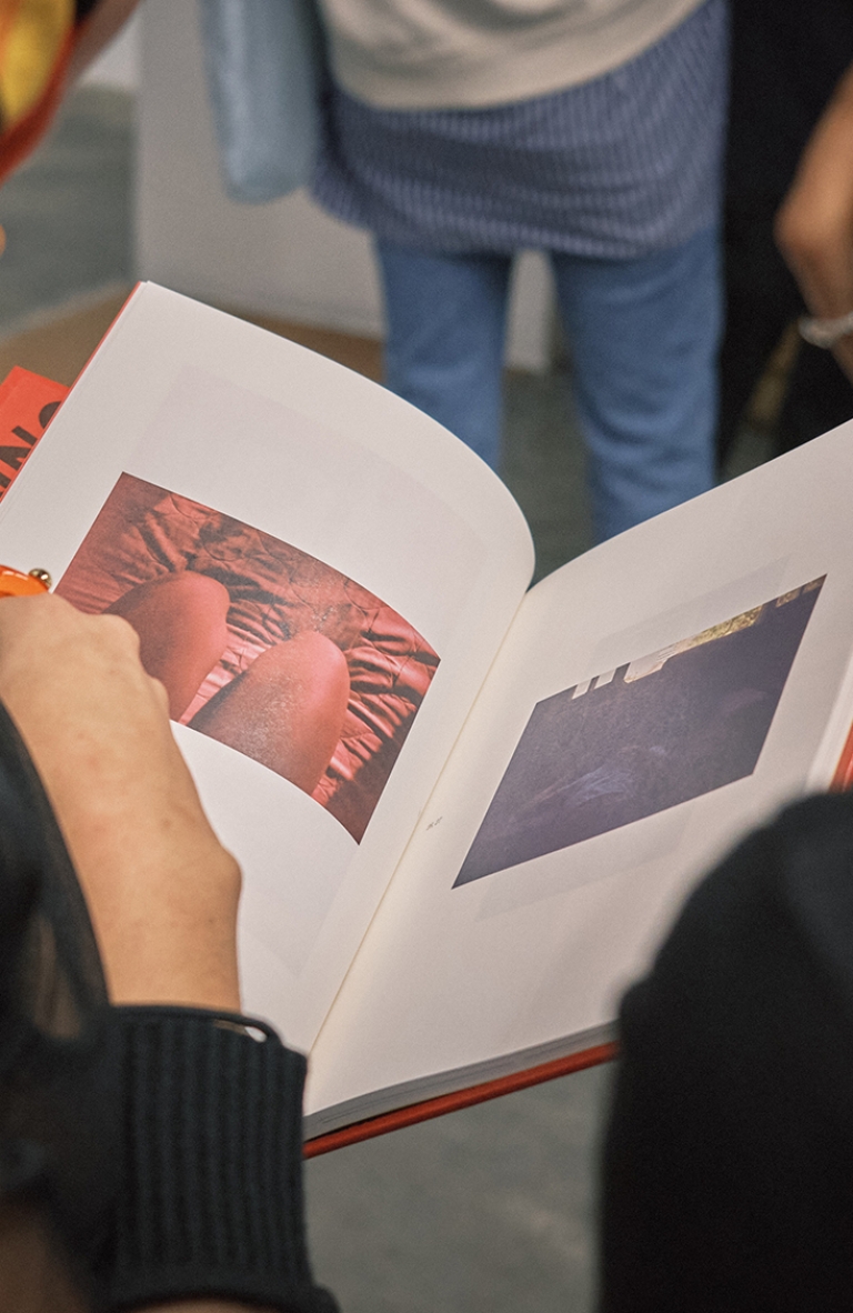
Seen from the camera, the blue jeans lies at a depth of 2.2 m.
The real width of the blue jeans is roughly 0.4 m.
